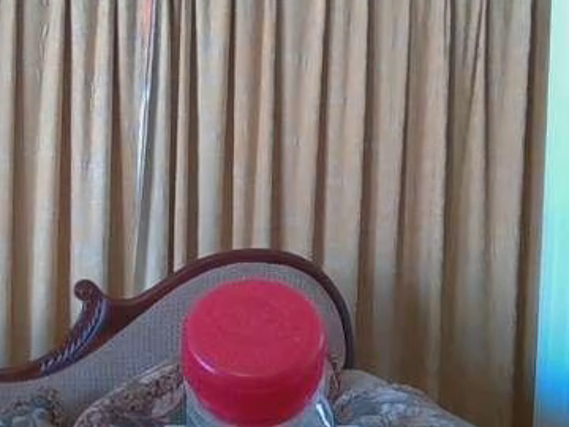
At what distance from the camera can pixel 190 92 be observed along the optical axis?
2.415m

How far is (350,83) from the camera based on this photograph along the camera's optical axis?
256.5 centimetres

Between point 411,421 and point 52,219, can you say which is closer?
point 411,421

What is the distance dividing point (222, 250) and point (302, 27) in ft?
3.075

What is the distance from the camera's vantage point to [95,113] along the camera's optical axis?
2.289 meters

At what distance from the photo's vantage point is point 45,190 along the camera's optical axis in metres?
2.239

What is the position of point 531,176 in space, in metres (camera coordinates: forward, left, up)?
(2.671, -1.006, 0.145)

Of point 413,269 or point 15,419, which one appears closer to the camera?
point 15,419

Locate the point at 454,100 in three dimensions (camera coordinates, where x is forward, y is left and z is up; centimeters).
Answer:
(266.2, -68.5, 45.4)

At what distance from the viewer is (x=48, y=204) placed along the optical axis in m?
2.239

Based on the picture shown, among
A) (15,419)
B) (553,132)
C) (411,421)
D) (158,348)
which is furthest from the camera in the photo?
(553,132)

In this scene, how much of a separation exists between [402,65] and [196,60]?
830 mm

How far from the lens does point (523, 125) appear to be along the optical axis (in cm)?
268.9

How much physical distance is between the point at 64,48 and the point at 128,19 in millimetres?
264

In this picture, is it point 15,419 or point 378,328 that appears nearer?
point 15,419

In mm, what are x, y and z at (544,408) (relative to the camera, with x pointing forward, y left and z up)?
(2146, -887, -671)

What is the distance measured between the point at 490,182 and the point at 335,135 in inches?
27.10

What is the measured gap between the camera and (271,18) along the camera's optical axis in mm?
2520

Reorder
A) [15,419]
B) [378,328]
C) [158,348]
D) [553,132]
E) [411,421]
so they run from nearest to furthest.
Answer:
1. [411,421]
2. [15,419]
3. [158,348]
4. [553,132]
5. [378,328]

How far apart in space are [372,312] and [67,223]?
125.1 centimetres

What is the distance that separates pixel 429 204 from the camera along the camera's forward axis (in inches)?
102.46

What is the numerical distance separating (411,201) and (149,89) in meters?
1.141

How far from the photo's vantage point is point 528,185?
2.667 metres
